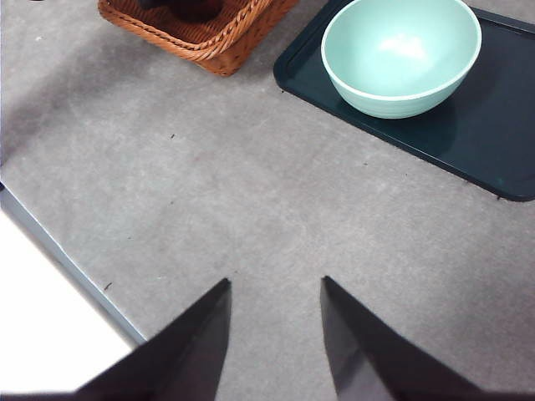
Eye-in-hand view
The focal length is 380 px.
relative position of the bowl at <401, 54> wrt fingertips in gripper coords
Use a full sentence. The fingertips will meet the bowl at <401, 54> after a gripper-frame move of 11.9 cm right, 7.0 cm up and 27.7 cm forward.
